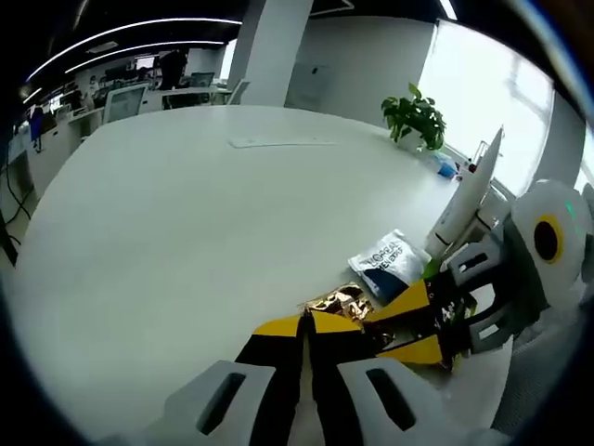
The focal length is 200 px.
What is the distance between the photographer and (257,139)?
396 mm

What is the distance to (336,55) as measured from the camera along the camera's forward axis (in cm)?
223.3

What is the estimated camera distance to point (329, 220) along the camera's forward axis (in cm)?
22.4

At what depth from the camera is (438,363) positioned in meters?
0.08

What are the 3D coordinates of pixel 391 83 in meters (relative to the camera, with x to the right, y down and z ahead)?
(1.186, -1.838, 1.905)

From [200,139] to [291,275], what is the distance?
0.35 meters

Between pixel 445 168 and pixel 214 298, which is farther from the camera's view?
pixel 445 168

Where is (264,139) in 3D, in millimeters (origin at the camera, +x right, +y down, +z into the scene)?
(-82, -183, 402)

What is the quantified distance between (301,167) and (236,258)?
214mm

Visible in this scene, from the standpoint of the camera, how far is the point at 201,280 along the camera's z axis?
0.429ft

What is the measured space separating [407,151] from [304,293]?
0.95 m

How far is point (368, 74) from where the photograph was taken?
2068 millimetres

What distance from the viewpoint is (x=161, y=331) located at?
0.297ft

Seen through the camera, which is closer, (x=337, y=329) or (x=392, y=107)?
(x=337, y=329)

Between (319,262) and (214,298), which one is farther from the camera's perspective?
(319,262)

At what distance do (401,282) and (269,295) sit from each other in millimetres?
122

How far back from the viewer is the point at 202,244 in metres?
0.16

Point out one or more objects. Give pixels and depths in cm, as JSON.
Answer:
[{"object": "potted green plant", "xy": [415, 115], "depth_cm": 69.9}, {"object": "white tube", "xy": [464, 199], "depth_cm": 15.9}, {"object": "white table", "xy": [167, 242], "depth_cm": 14.6}, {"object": "crumpled gold foil sachet", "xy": [340, 302], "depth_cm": 13.8}]
